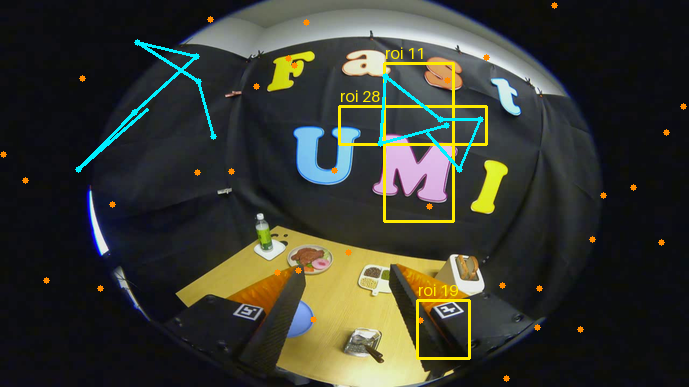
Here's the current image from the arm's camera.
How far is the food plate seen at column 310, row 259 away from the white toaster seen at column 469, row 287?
64.0 cm.

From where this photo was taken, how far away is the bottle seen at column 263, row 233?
73.4 cm.

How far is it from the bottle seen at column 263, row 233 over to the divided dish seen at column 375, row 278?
54.0 cm.

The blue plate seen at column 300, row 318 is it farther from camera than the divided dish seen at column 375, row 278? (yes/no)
No.

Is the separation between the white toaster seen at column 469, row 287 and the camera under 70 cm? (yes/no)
Yes.

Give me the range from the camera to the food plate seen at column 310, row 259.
73.2 cm.

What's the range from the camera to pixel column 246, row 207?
105.8 cm.

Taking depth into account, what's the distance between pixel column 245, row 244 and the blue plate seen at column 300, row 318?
93.2 cm.

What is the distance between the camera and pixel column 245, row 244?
112.0 cm.

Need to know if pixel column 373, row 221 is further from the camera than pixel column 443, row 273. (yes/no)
Yes.

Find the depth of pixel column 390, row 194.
77.9 cm.

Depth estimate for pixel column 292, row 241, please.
91.8 cm.

